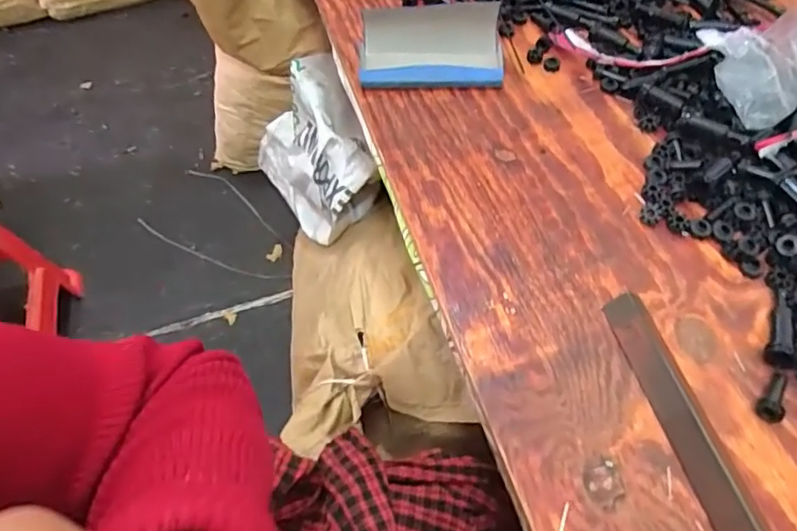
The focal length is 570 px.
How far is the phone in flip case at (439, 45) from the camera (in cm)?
65.0
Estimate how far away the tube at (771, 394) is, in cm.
41.7
